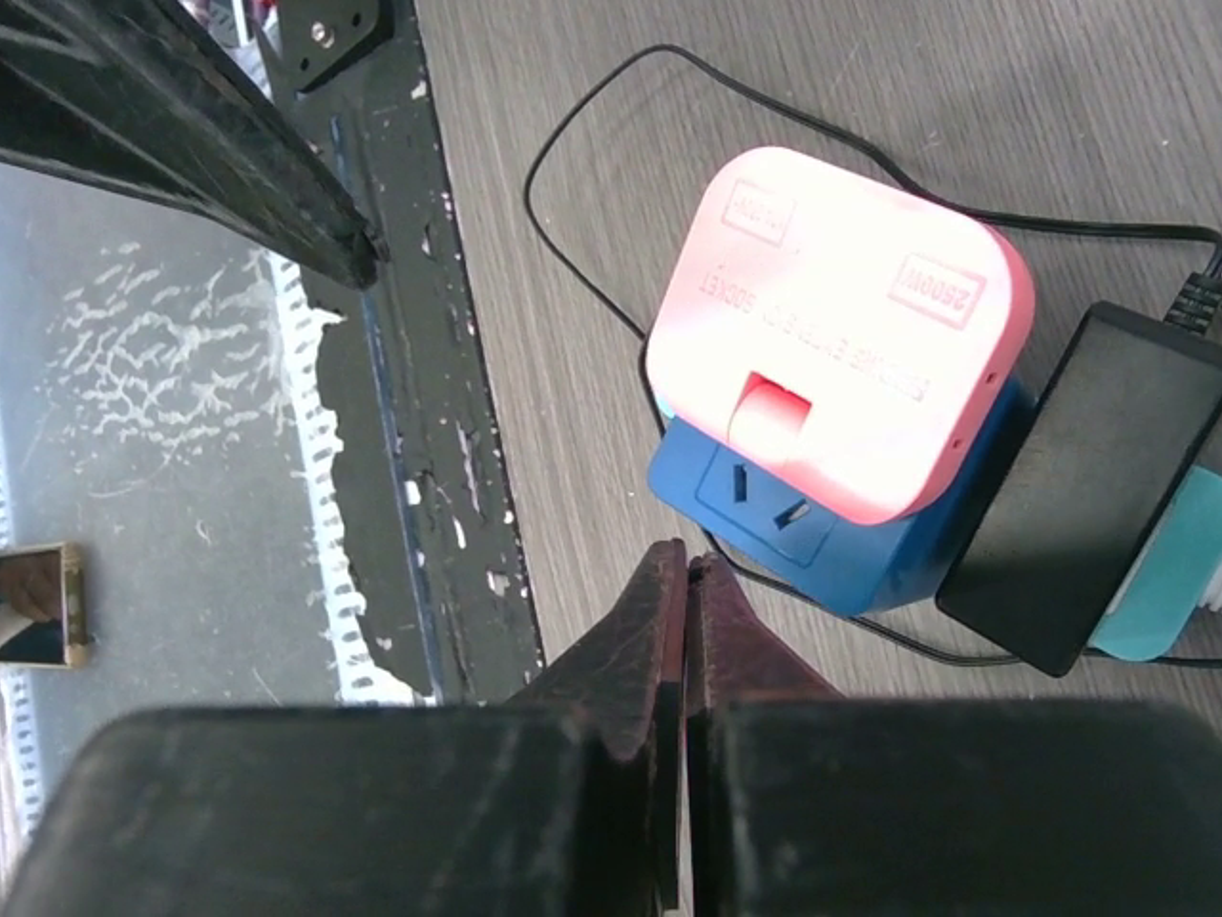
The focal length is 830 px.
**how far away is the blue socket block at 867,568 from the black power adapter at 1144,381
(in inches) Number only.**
2.4

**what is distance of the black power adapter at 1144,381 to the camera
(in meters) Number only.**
0.153

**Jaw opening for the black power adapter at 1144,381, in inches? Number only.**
1.1

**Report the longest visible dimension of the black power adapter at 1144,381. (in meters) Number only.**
0.069

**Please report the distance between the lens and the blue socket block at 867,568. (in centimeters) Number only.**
16.0

